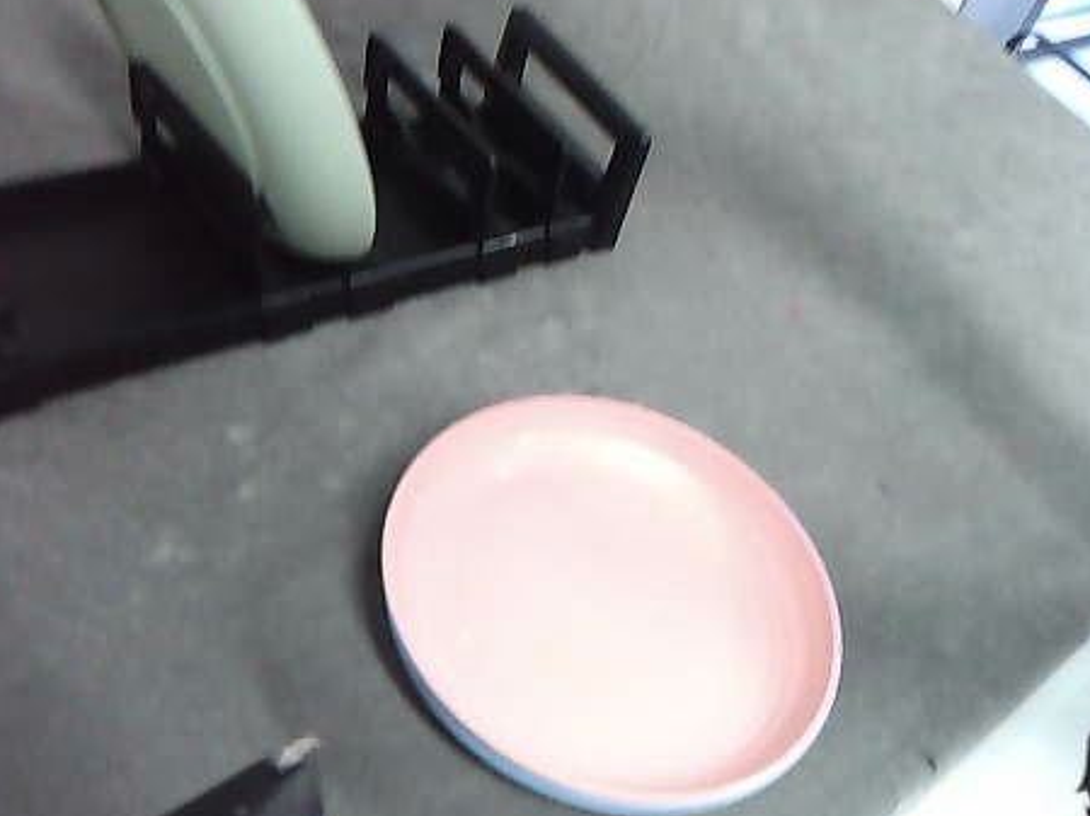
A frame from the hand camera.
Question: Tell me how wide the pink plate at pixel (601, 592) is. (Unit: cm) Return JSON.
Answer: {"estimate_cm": 19.9}

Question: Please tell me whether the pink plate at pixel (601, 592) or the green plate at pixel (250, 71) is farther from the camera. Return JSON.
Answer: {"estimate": "pink plate"}

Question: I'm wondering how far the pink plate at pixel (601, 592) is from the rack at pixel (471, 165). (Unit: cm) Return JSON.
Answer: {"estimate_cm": 23.4}

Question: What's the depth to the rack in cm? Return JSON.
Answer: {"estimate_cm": 55.8}

